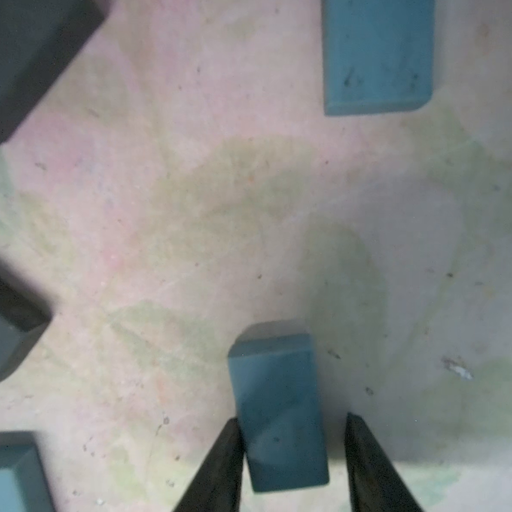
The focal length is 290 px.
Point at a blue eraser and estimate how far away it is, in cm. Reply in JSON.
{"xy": [378, 31], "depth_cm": 6.5}
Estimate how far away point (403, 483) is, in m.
0.066
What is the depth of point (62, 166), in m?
0.081
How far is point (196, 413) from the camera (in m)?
0.096
